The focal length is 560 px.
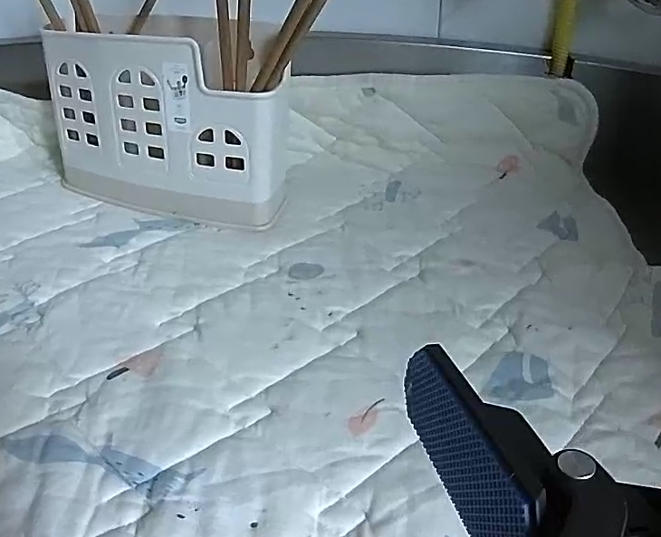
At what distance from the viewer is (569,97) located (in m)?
0.477

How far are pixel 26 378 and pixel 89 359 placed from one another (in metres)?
0.038

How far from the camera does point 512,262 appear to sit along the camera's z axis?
400mm

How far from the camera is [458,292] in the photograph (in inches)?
14.52

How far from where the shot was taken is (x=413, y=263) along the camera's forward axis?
0.392m

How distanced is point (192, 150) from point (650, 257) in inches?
15.41

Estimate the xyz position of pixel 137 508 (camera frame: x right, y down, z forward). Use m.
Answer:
(-0.080, 0.111, 0.225)

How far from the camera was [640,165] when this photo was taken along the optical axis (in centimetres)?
53.1

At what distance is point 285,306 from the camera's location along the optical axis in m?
0.346

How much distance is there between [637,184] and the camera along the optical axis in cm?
53.7

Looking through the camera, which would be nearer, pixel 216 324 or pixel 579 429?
pixel 579 429

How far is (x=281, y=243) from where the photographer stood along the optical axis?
0.401m

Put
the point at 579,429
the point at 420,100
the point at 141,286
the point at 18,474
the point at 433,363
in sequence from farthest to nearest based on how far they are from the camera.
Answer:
the point at 420,100
the point at 141,286
the point at 579,429
the point at 18,474
the point at 433,363

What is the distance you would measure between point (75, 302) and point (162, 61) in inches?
6.77

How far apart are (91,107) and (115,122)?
0.086ft

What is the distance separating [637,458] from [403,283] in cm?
19.2

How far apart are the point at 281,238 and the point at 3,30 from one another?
357 mm

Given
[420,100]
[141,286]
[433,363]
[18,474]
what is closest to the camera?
[433,363]

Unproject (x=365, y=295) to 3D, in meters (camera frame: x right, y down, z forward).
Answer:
(0.023, 0.018, 0.362)

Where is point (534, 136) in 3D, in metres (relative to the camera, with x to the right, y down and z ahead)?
(0.201, -0.118, 0.502)

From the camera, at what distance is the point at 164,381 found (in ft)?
0.937

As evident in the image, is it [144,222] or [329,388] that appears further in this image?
[144,222]

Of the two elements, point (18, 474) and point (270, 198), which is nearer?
point (18, 474)
